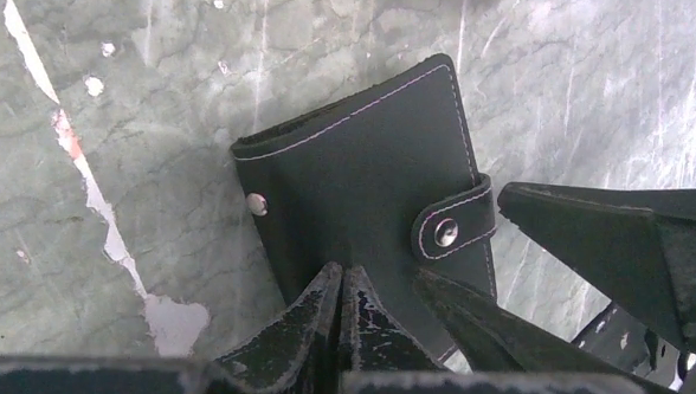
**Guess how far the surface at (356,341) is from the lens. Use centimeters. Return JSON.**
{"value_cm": 8.8}

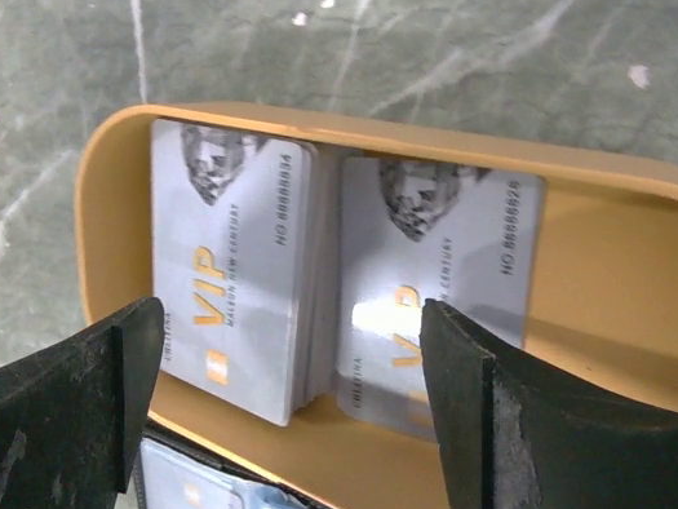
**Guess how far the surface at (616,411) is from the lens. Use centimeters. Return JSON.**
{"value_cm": 7.2}

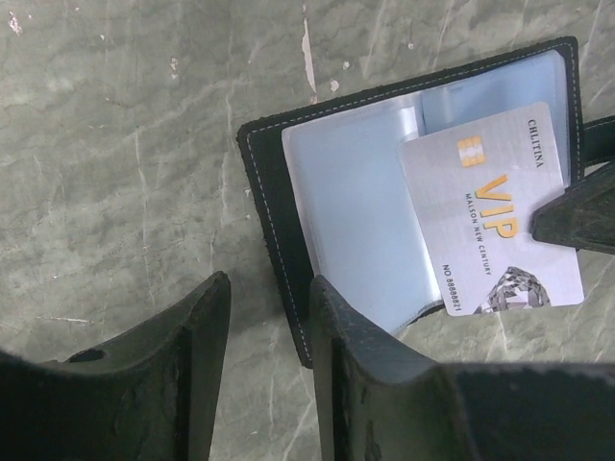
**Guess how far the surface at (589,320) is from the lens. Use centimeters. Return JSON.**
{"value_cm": 24.0}

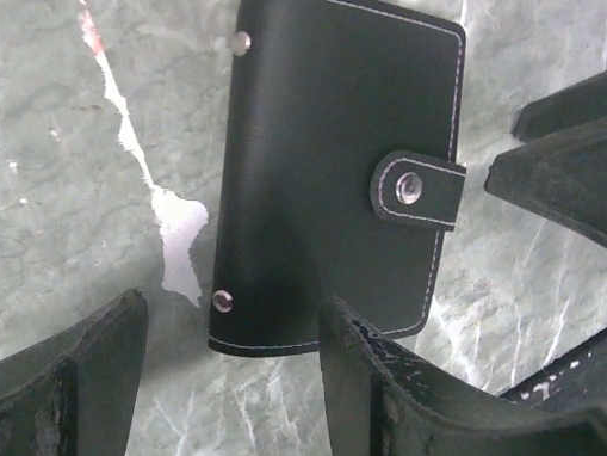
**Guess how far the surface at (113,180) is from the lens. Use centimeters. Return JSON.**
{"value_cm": 14.0}

